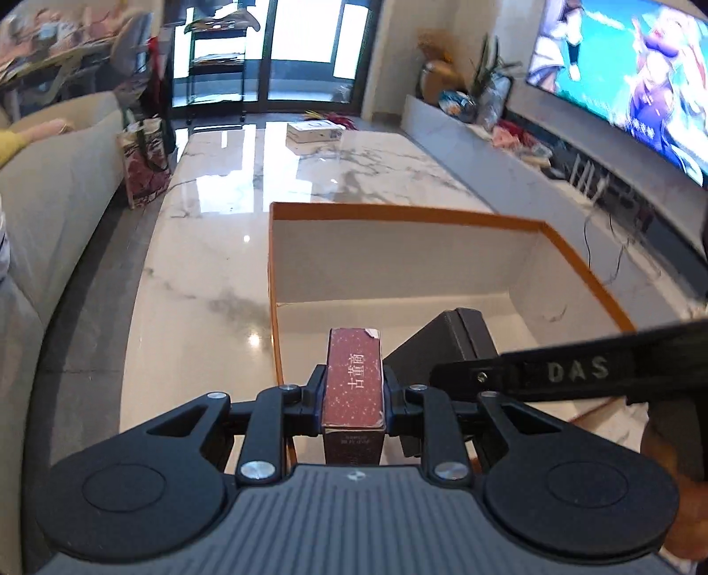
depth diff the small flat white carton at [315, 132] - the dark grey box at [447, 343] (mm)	518
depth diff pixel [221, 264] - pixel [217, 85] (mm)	-1710
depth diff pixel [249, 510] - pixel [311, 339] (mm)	-256
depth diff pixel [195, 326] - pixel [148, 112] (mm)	-1005
